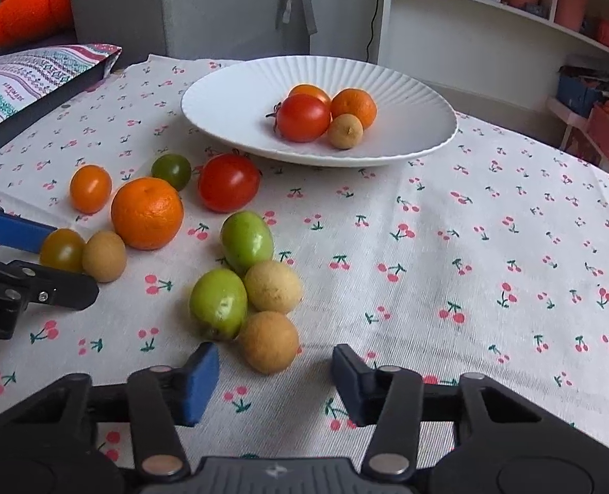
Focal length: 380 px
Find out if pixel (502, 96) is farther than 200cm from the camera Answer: no
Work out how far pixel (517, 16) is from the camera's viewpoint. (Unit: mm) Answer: 946mm
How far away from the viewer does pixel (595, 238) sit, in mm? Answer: 243mm
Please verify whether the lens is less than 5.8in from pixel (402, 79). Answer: no
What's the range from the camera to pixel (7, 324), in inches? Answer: 4in
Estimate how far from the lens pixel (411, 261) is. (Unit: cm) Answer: 22cm
